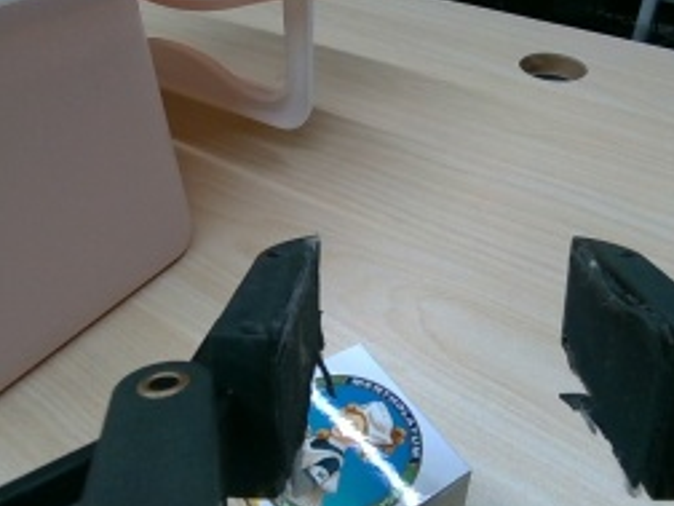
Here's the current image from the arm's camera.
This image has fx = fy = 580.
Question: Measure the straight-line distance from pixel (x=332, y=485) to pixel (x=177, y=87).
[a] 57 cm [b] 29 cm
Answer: b

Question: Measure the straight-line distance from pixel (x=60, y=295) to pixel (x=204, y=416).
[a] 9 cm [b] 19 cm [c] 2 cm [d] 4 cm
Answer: b

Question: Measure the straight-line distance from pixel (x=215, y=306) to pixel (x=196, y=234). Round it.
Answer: 5 cm

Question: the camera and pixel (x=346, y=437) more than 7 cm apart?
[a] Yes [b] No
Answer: a

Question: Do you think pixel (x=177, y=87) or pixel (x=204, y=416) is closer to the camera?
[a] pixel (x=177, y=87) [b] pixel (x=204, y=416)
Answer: b

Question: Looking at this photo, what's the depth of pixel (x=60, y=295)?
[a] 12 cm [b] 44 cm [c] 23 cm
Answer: c

